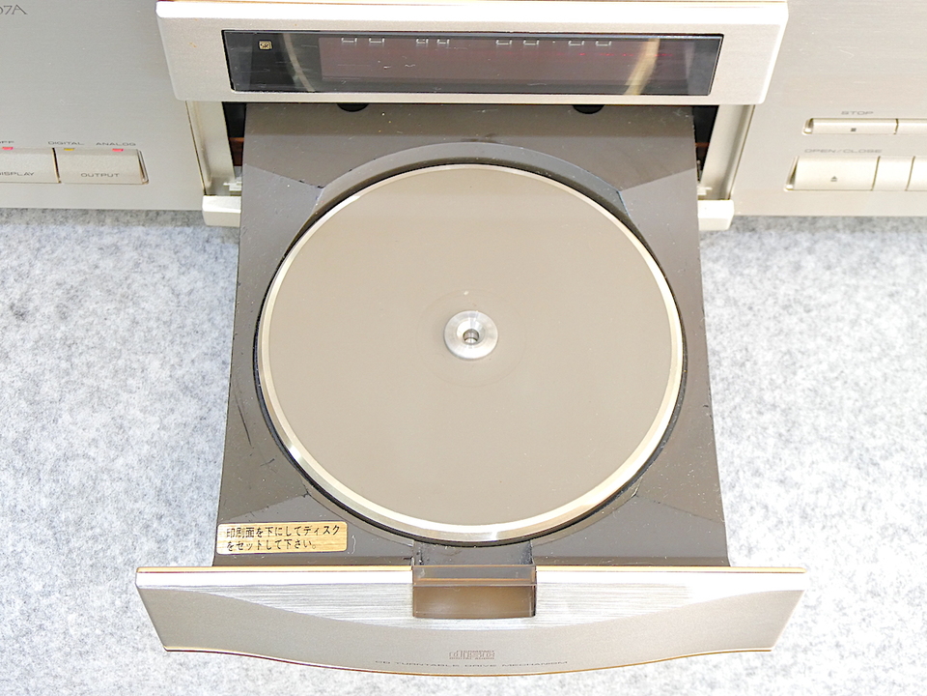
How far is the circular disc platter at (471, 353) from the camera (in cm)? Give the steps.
Opposite edges: (257, 353), (682, 353)
Physical span: about 11.9 cm
Span in pixels = 682 - 257 = 425 px
Focal length: about 1630 px
Distance from the camera = focal length * physical span / span in pixels = 1630 * 11.9 / 425 = 45.6 cm
